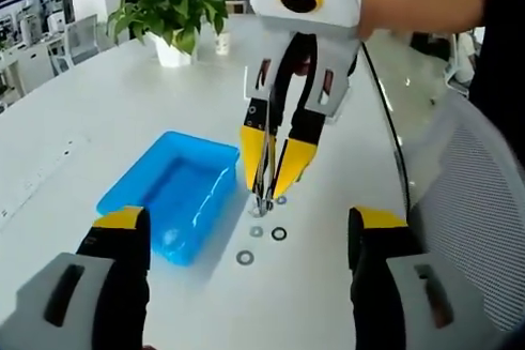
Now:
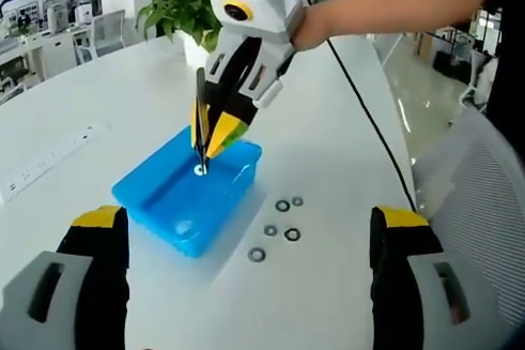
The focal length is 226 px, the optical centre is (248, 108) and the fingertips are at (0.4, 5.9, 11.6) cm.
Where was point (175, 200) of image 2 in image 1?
[161, 210]
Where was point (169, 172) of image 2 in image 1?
[152, 182]
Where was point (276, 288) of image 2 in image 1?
[267, 289]
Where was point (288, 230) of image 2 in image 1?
[274, 230]
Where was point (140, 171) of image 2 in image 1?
[123, 184]
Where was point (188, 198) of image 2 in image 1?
[173, 206]
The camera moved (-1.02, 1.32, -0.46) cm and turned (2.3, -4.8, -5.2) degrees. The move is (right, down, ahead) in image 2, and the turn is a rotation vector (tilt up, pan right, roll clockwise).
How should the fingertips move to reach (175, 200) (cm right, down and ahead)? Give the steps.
Same point in image 1: (161, 210)
Lens distortion: too large to triangulate
Depth ≈ 26.9 cm
Right of the camera ≈ -9.5 cm
Down from the camera ≈ 12.0 cm
Offset = (right, down, depth) − fingertips = (-9.5, 12.0, 26.9) − (0.4, 5.9, 11.6) = (-9.9, 6.1, 15.3) cm
Between the fingers? no
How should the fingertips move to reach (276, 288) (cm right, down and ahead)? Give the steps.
Same point in image 1: (267, 289)
Lens distortion: too large to triangulate
Depth ≈ 17.3 cm
Right of the camera ≈ 2.8 cm
Down from the camera ≈ 18.0 cm
Offset = (right, down, depth) − fingertips = (2.8, 18.0, 17.3) − (0.4, 5.9, 11.6) = (2.4, 12.1, 5.7) cm
Between the fingers? no
